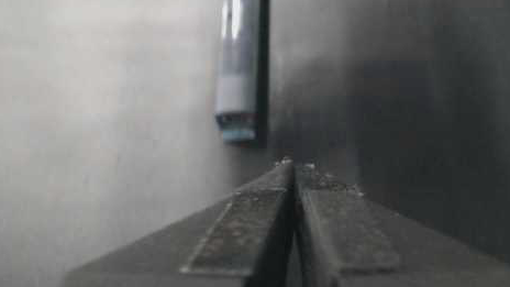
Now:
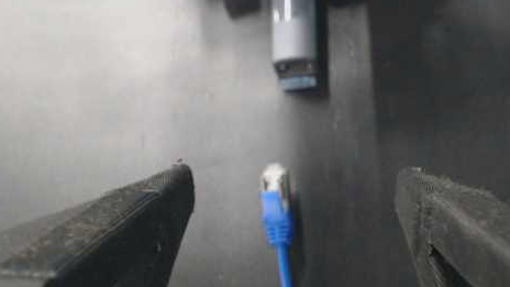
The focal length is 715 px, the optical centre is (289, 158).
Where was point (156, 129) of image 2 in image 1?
[102, 173]
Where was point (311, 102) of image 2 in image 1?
[250, 154]
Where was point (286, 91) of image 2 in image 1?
[226, 142]
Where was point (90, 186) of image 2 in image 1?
[34, 225]
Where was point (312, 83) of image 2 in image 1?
[251, 135]
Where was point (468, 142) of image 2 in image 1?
[393, 195]
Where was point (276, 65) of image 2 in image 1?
[218, 117]
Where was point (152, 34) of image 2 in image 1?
[103, 85]
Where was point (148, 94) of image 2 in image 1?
[96, 140]
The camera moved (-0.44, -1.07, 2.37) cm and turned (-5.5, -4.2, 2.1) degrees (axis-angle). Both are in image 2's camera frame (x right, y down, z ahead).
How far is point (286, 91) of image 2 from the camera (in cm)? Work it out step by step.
Same point in image 1: (226, 142)
Lens distortion: small
With the camera's turn undone = (226, 142) rotated by (5.5, 4.2, -2.1) degrees = (277, 75)
Parallax in y = 75 - 91 = -16 px
Pixels from centre = 75 - 158 = -83 px
Depth = (focal length × move down - pixels from centre × move ahead) / parallax = (715 × (-1.07) - (-83) × 2.37) / (-16) = (-765.05 - (-196.71)) / (-16) = -568.34 / (-16) = 35.5 cm
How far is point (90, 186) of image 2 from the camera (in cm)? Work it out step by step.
Same point in image 1: (34, 225)
Lens distortion: small
With the camera's turn undone = (34, 225) rotated by (5.5, 4.2, -2.1) degrees = (94, 164)
Parallax in y = 164 - 186 = -22 px
Pixels from centre = 164 - 158 = 6 px
Depth = (focal length × move down - pixels from centre × move ahead) / parallax = (715 × (-1.07) - 6 × 2.37) / (-22) = (-765.05 - 14.22) / (-22) = -779.27 / (-22) = 35.4 cm
